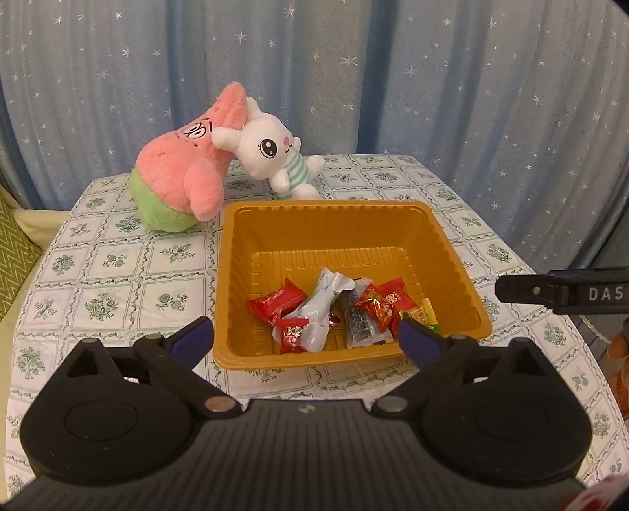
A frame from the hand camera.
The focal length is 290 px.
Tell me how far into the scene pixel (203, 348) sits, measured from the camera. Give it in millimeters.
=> 119 mm
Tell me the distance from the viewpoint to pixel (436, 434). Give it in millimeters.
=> 47 mm
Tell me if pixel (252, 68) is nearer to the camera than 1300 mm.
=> Yes
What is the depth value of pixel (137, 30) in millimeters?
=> 470 mm
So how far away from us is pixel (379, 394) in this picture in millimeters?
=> 258 mm
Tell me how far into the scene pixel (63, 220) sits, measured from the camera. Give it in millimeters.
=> 691 mm
